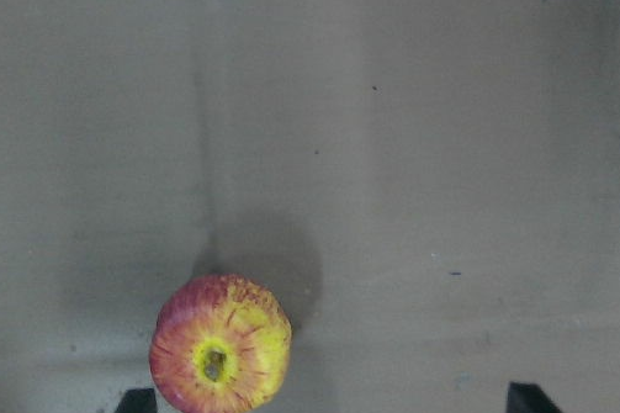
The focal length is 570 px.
left or right from the jaws to the apple: left
the apple along-axis distance ahead of gripper (m): 0.099
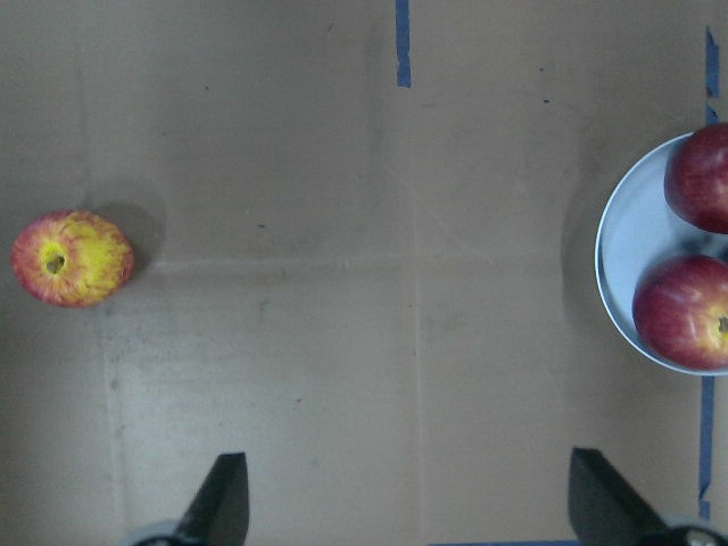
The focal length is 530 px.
left or right from the jaws to the apple at pixel (72, 256): left
the plate at pixel (640, 232) along-axis distance ahead of gripper (m): 0.256
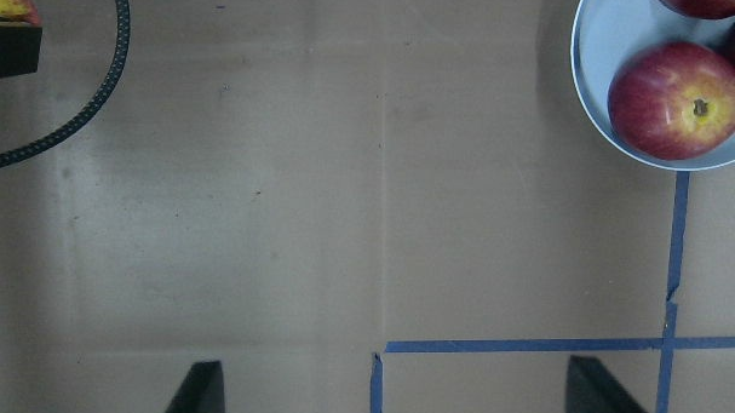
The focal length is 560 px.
left or right from the jaws to the plate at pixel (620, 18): right
the apple at pixel (671, 96) along-axis distance ahead of gripper (m): 0.207
